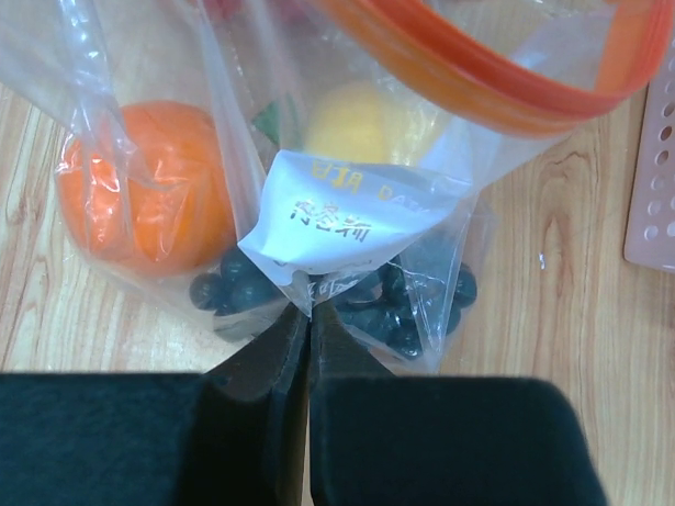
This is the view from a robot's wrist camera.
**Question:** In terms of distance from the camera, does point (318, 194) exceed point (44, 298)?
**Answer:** no

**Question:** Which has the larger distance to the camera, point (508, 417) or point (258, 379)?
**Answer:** point (258, 379)

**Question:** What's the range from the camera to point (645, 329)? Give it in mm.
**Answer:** 259

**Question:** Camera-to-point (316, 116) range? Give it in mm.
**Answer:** 243

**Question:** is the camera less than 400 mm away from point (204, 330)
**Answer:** yes

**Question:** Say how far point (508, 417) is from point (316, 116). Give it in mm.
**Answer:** 231

